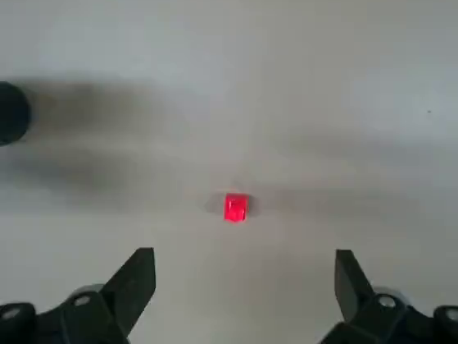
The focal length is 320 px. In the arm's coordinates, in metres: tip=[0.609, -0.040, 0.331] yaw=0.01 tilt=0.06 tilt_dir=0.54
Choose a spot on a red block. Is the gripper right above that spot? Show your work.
Red block: pixel (235, 202)
Where the gripper would land: (250, 163)
Offset right in the picture: about -0.023 m
Offset up in the picture: about -0.054 m
Picture right, in the arm's axes = (cos(yaw), sin(yaw)) = (cos(0.01), sin(0.01)) = (1.000, 0.010)
Picture up, in the arm's axes = (-sin(yaw), cos(yaw)) = (-0.010, 1.000)
Move = offset right * picture right + offset up * picture up = -0.023 * (1.000, 0.010) + (-0.054) * (-0.010, 1.000) = (-0.022, -0.054) m
Target = tip + move = (0.609, -0.040) + (-0.022, -0.054) = (0.587, -0.094) m
Length of the move = sqrt((-0.022)^2 + (-0.054)^2) = 0.058 m
Lined up (within 0.02 m)? 0.058 >= 0.02, so no
